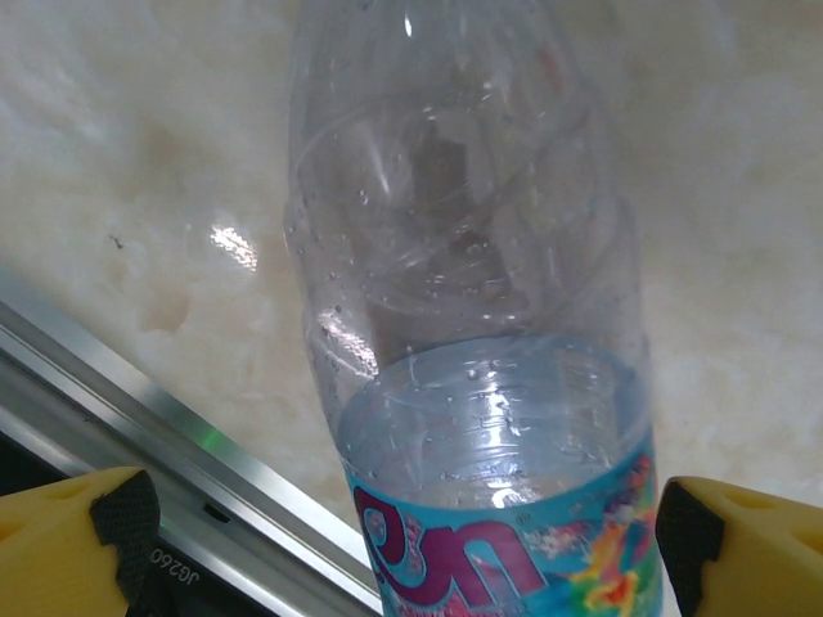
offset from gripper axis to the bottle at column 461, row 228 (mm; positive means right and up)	+14, +33
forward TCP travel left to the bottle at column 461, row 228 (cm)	6
